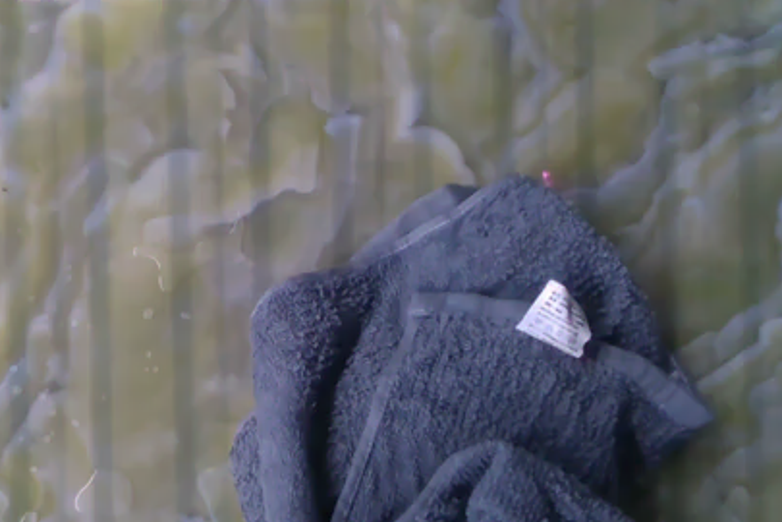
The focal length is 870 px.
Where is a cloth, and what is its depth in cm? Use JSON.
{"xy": [446, 441], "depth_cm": 37.3}
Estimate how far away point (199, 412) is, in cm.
42.4
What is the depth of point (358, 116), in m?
0.426
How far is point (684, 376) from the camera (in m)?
0.424
